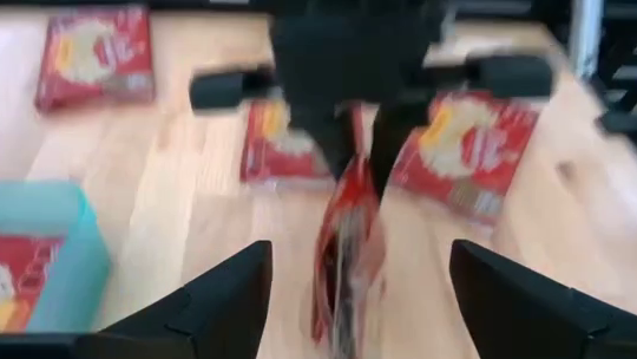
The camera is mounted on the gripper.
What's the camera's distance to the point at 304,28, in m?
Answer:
0.141
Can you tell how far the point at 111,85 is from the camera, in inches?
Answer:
14.8
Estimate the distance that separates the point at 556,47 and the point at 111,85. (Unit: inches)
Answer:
20.7
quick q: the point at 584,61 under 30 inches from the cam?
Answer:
yes
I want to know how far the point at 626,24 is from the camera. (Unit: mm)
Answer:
516
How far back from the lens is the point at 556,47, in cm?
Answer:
48.9
